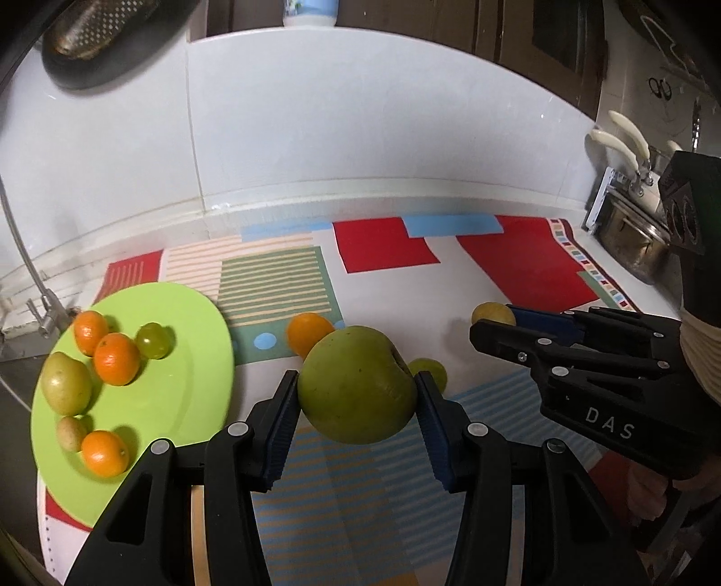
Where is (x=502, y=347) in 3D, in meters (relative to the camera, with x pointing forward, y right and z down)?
(0.127, 0.074, 0.021)

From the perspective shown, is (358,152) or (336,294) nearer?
(336,294)

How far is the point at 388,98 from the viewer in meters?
0.244

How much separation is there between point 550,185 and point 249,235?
1.663ft

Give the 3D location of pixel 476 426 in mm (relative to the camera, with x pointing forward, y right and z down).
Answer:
(76, 37, 38)

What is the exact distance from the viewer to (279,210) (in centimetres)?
29.3

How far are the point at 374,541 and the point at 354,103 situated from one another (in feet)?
1.209

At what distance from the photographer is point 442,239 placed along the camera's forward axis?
32.5cm

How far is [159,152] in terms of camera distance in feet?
0.680

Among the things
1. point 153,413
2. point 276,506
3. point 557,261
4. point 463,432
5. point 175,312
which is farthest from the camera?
point 557,261

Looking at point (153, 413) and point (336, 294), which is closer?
point (153, 413)

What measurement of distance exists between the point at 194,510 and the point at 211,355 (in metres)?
0.106

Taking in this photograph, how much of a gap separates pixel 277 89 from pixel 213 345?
0.250 metres

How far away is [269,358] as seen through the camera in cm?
19.2

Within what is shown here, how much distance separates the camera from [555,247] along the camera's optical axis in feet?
1.152

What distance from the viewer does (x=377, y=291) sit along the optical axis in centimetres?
25.2

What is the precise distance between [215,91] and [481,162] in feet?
1.142

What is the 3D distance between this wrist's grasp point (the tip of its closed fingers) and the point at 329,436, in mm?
37

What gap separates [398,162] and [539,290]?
8.97 inches

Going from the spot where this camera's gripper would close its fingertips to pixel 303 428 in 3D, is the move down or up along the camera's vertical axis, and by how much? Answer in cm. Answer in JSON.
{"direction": "down", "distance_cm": 4.0}

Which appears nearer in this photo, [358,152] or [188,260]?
[188,260]

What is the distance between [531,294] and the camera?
0.874 feet

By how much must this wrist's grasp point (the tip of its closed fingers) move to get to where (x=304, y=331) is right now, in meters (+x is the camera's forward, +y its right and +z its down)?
(0.049, -0.035, -0.018)

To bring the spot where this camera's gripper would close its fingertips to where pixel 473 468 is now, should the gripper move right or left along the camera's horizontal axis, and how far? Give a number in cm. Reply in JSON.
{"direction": "right", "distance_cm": 3.3}

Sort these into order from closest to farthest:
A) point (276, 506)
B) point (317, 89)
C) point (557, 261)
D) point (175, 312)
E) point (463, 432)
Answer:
point (463, 432) < point (276, 506) < point (175, 312) < point (317, 89) < point (557, 261)

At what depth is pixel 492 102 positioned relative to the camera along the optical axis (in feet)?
0.858

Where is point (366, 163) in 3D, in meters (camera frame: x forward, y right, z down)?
(0.297, 0.010, -0.169)
